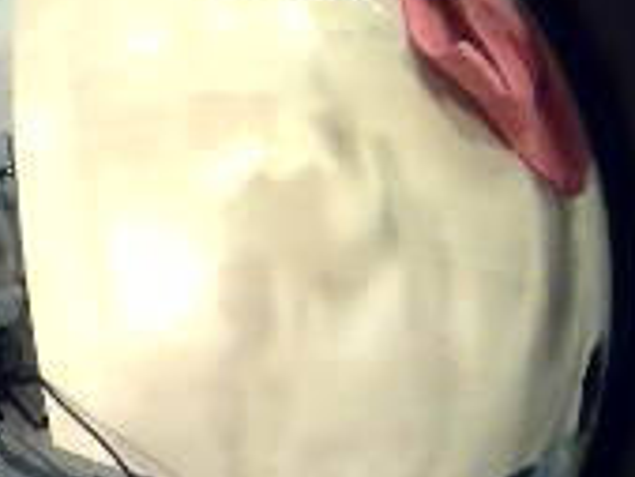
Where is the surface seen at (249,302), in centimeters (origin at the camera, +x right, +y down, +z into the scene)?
(-4.8, 4.8, 21.7)

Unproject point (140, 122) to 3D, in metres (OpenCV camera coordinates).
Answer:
(-0.124, -0.101, 0.194)

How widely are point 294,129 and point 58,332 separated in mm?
282

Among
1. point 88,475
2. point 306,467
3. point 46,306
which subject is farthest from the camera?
point 88,475

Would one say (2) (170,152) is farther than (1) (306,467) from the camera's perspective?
No

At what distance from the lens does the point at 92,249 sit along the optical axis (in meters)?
0.186

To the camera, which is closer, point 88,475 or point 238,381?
point 238,381

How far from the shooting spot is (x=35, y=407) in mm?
751

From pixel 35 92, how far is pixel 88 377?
30.8cm

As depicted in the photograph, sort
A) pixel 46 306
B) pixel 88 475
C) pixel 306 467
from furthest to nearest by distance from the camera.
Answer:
pixel 88 475, pixel 306 467, pixel 46 306

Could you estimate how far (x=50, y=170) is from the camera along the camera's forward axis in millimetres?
175

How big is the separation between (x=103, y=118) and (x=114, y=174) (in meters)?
0.053

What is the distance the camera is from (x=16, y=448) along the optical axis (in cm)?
68.0

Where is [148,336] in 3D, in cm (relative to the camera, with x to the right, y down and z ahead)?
(-13.2, 8.3, 20.0)

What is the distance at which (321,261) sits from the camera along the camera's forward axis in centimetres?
22.6

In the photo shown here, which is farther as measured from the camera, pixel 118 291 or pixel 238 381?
pixel 238 381

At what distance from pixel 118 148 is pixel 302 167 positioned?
0.145 m

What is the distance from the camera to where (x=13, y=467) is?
0.621 metres

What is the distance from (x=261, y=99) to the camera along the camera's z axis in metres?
0.214

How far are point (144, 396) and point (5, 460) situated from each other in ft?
6.543

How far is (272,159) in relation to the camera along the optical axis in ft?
0.709

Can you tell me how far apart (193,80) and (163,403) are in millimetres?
282

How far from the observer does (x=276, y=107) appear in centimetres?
21.6
